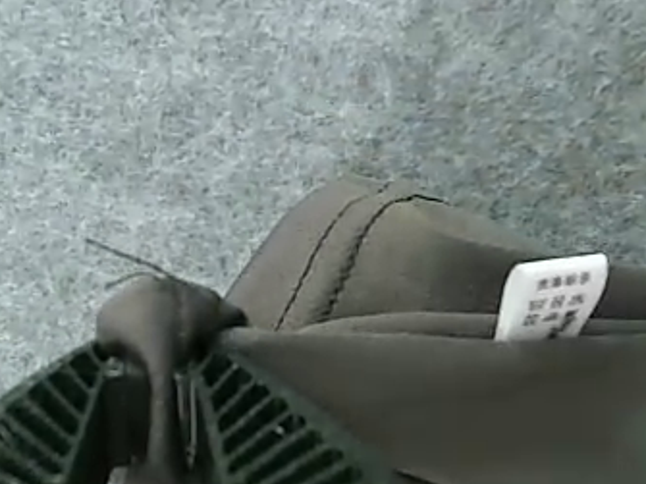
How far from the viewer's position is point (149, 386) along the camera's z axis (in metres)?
0.119

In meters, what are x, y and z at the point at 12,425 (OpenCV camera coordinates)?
(-0.036, 0.021, 0.099)

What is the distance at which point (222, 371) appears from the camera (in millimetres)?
120

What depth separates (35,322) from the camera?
20.7 centimetres

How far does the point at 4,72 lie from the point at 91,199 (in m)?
0.036

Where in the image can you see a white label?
[552,295]

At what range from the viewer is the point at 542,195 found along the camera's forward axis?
20.1cm

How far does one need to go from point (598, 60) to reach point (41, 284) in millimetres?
134

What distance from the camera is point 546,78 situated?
195 mm

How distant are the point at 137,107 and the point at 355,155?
0.050 m

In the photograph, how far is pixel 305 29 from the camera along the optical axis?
0.631 feet

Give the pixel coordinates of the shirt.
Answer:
(517, 403)

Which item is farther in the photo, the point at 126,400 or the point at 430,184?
the point at 430,184

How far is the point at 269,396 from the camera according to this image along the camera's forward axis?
10.9cm

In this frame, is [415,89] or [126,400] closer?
[126,400]

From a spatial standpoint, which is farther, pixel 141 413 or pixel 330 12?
pixel 330 12

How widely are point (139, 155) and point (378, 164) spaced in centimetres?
5.4

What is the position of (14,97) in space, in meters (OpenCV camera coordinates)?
(-0.071, -0.033, 0.195)

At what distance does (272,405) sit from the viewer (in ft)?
0.355
